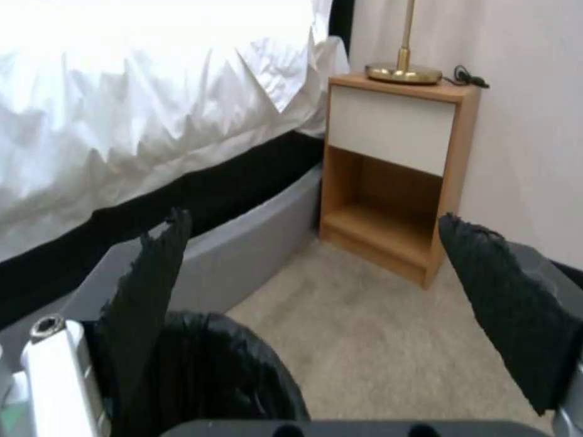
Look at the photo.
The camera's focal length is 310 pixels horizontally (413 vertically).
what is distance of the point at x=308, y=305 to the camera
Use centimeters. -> 86.6
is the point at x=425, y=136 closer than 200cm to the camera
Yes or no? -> yes
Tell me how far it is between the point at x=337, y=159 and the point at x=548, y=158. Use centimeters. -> 64.9
